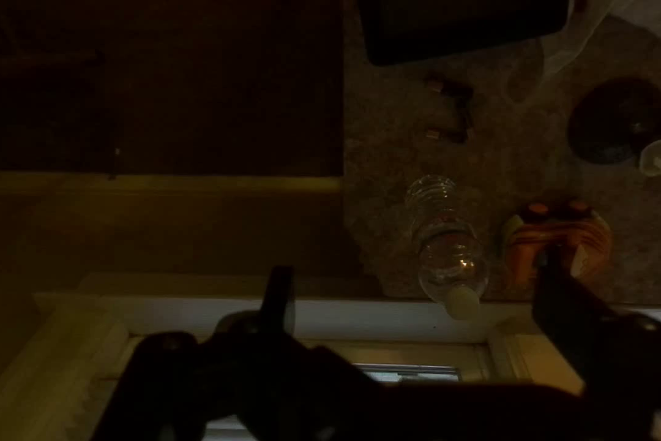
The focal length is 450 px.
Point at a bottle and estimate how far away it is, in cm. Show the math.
Pixel: (448, 247)
Edge pixels: (418, 257), (476, 237)
Span in pixels = sqrt((476 - 418)**2 + (257 - 237)**2) = 61 px
Actual span ~ 5.5 cm
Depth = focal length * actual span / span in pixels = 450 * 5.5 / 61 = 40.6 cm
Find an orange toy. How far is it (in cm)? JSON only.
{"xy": [570, 227], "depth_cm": 49.6}
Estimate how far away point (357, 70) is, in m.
0.460
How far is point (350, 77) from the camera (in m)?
0.464
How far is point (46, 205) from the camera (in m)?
1.085
